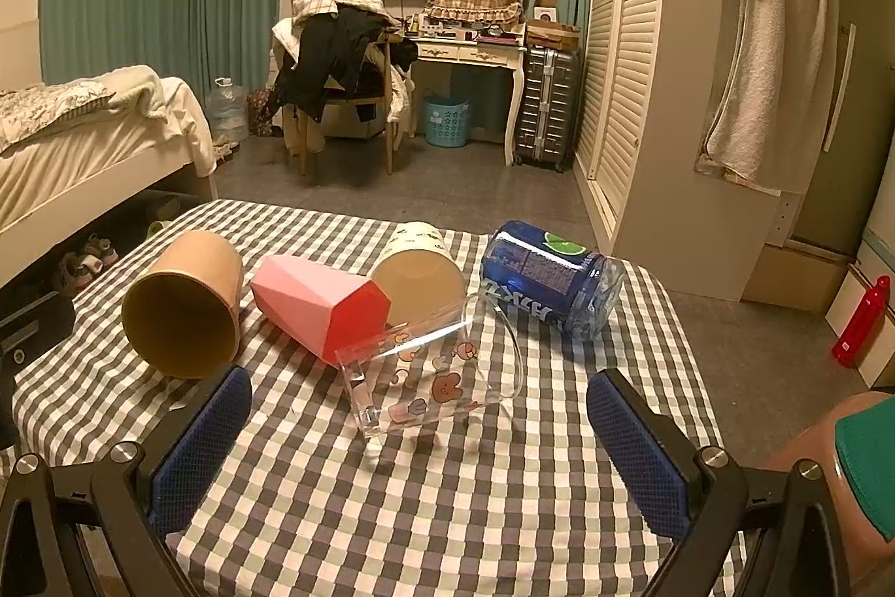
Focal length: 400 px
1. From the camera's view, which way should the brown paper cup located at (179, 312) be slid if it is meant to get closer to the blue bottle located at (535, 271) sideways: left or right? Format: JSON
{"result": "right"}
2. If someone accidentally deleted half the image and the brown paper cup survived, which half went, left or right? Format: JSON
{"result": "right"}
